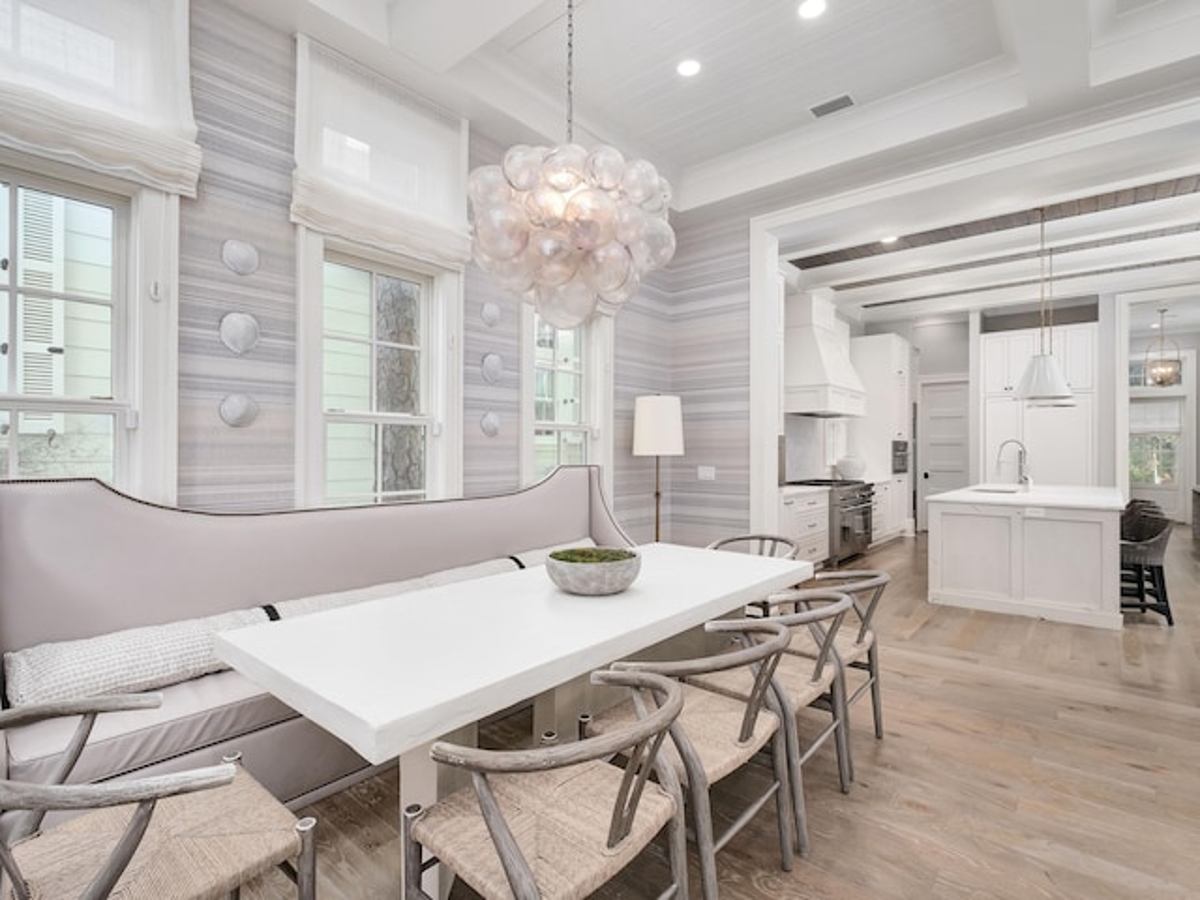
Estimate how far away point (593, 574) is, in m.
1.991
